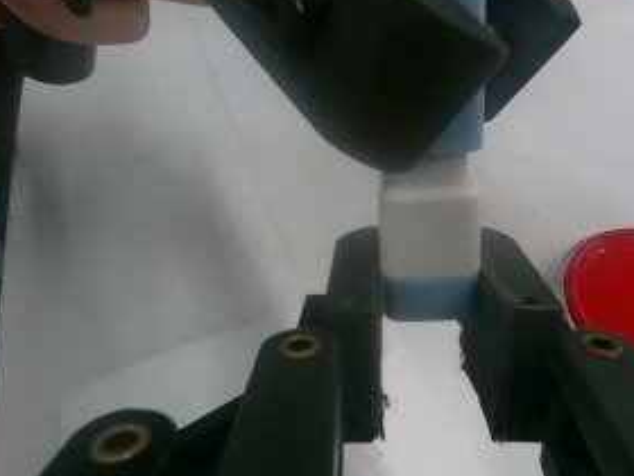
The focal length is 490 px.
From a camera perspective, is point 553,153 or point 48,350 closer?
point 48,350

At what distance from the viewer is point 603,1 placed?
378 mm

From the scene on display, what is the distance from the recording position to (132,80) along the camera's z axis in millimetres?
303

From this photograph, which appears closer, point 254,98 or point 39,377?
point 39,377

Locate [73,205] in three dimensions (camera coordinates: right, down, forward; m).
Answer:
(-0.107, -0.015, 0.233)

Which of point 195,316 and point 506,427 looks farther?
point 195,316

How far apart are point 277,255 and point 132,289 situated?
5.7 cm

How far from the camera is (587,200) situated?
0.728 feet

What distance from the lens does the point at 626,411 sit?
0.051 metres

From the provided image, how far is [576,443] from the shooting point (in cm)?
6.0

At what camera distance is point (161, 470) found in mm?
55

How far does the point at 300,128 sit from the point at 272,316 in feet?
0.392

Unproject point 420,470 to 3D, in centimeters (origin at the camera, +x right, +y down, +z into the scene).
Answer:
(3.1, 7.0, 14.6)

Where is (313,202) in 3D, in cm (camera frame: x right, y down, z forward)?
(-0.1, -1.6, 22.8)

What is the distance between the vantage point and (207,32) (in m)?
0.343

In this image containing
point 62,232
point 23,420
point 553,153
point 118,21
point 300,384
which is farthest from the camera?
point 553,153

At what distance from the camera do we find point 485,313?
7.9cm

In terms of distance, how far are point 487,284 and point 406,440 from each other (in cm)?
9.3

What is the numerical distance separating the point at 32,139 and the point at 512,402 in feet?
0.885

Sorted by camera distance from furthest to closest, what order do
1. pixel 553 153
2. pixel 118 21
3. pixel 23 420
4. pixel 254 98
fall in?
pixel 254 98 > pixel 553 153 > pixel 23 420 > pixel 118 21

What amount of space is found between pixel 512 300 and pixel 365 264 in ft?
0.087

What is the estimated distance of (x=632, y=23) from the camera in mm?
350

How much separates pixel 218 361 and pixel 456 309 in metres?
0.112
